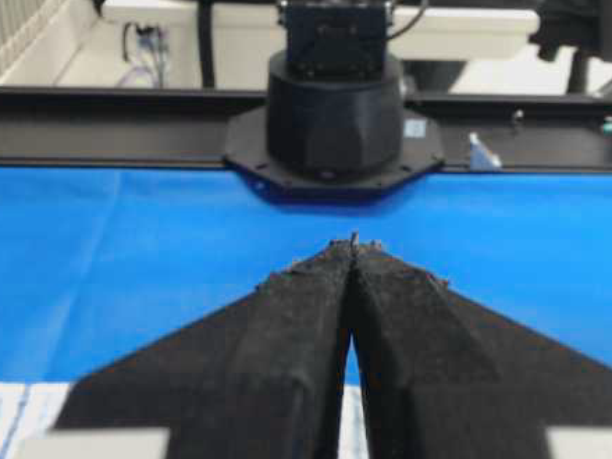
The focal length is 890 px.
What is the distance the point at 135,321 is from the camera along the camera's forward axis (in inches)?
25.40

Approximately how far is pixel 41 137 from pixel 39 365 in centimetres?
37.9

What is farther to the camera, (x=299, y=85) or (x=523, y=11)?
(x=523, y=11)

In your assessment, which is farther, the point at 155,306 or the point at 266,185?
the point at 266,185

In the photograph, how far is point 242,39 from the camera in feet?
5.16

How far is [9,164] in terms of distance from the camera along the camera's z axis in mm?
866

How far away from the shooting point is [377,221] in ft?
2.54

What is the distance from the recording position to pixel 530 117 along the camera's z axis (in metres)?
0.96

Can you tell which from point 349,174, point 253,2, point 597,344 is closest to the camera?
point 597,344

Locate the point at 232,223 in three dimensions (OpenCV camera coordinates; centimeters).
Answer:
(-6.4, -0.5, 77.2)

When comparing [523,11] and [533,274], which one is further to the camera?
[523,11]

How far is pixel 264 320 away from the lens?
0.327ft

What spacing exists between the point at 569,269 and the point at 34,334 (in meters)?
0.41

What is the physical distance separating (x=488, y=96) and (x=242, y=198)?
12.89 inches

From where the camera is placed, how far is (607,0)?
169.0 centimetres

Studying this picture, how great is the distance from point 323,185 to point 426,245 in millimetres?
112

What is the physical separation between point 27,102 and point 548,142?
0.56 metres

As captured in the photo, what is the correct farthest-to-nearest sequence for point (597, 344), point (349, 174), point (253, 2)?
1. point (253, 2)
2. point (349, 174)
3. point (597, 344)

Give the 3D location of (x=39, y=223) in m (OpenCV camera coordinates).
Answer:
(-0.231, -0.005, 0.770)

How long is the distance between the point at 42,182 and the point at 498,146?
0.45m

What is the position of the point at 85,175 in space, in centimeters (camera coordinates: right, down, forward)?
(-21.1, -5.1, 85.0)

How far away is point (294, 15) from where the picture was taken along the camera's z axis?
0.73 meters

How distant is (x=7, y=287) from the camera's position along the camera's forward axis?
0.68 meters
